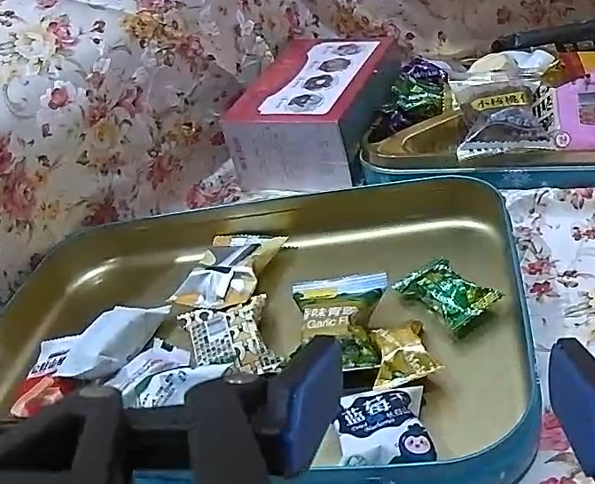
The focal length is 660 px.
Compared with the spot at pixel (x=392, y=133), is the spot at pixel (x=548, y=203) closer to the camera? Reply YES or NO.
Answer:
YES.
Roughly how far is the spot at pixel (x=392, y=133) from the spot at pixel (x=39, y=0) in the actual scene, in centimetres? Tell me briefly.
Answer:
Approximately 28.1 centimeters.
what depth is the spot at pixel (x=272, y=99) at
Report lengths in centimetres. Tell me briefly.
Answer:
Its depth is about 49.5 centimeters.
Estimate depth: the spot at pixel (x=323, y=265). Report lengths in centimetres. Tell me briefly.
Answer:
Roughly 40.7 centimeters from the viewpoint.
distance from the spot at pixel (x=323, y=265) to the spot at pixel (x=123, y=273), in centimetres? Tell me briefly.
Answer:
roughly 15.1 centimeters
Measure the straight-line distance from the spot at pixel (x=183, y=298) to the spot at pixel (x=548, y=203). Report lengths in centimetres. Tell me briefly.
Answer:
Roughly 23.1 centimeters.
